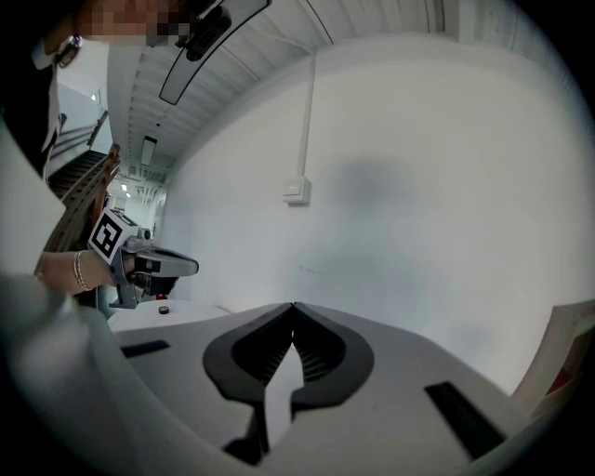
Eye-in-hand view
<question>Depth reading at the wall switch at pixel (296, 192)?</question>
<answer>Estimated at 46 centimeters.</answer>
<question>What distance separates the surface at (290, 235) from the camera?</question>
<answer>Roughly 50 centimeters.</answer>
<question>The surface at (196, 164) and the surface at (242, 297): which one is nearer to the camera?</question>
<answer>Closer: the surface at (242, 297)</answer>
<question>How far does the surface at (336, 180) lie from the point of view of this shot?</question>
<answer>Its depth is about 43 centimeters.</answer>
